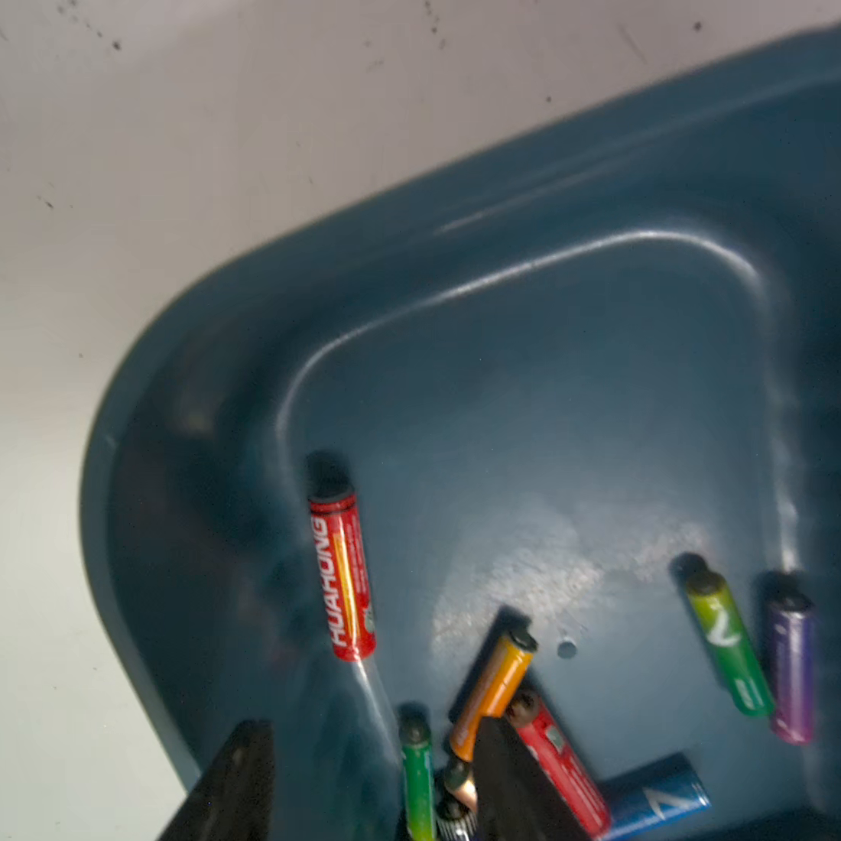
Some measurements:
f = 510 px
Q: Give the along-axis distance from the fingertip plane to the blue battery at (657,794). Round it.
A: 4 centimetres
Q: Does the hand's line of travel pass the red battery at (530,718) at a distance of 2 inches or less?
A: no
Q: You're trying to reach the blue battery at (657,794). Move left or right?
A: right
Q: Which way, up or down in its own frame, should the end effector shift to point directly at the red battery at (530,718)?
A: down
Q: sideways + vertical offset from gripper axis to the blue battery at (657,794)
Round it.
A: right: 9 centimetres, down: 8 centimetres
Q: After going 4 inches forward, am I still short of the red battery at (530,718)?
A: no
